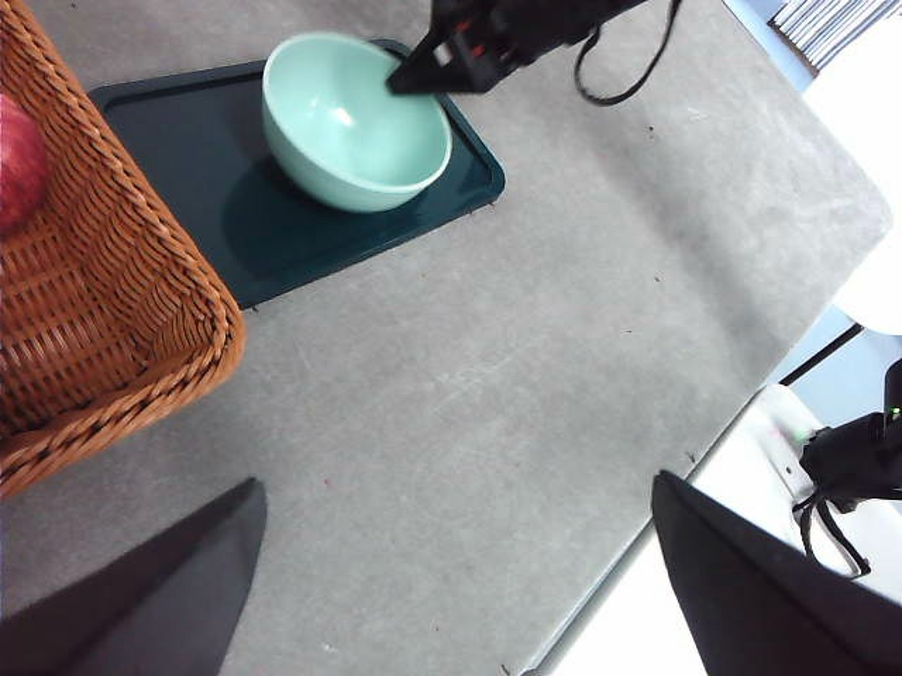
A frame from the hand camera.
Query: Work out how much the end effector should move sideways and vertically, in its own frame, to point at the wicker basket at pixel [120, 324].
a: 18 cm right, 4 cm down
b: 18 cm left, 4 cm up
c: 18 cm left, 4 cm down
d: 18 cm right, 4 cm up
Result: c
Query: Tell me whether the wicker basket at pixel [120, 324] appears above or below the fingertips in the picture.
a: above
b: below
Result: a
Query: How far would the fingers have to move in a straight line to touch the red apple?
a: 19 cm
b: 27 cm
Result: b
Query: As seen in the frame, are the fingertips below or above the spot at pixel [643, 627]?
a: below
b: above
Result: b
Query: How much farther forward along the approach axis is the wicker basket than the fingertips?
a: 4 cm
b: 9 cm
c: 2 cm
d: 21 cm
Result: d
